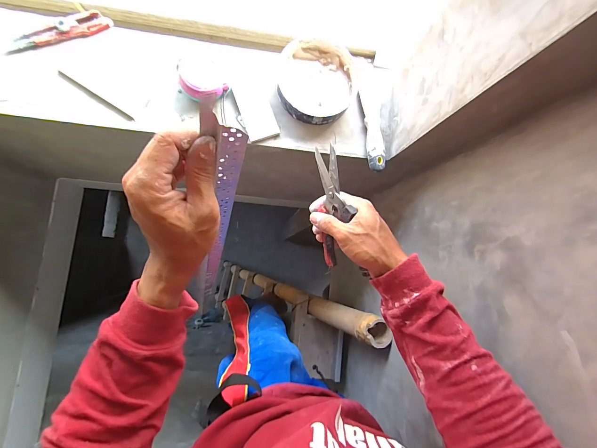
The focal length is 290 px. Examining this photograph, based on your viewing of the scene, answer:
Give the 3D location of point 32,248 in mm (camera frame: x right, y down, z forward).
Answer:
(-846, 77, 923)

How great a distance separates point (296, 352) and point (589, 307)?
0.424 m

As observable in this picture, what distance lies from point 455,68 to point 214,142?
1.126 ft

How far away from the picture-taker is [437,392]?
30.3cm

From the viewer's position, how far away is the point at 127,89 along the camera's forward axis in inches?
20.09

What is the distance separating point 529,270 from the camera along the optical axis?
1.108 ft

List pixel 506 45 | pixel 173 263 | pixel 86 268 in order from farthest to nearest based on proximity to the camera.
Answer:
pixel 86 268, pixel 506 45, pixel 173 263

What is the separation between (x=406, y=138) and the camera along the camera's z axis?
498 mm

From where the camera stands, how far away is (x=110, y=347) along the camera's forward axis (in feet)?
0.809

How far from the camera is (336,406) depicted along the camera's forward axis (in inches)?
13.03

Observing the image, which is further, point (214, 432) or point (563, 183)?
point (214, 432)

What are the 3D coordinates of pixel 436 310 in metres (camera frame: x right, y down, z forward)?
(0.144, 0.090, 0.302)

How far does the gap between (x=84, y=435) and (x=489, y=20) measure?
57.1cm

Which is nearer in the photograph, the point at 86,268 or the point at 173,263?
the point at 173,263

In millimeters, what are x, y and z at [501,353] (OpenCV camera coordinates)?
(255, 162, 364)

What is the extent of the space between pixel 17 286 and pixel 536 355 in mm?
1258

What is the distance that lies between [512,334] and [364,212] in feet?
0.765

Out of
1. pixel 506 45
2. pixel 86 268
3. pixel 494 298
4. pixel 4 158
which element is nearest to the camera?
pixel 506 45

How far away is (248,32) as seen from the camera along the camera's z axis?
786 millimetres

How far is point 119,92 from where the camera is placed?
506 millimetres

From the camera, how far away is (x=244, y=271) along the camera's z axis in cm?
222.1

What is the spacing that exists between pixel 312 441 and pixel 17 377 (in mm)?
1152
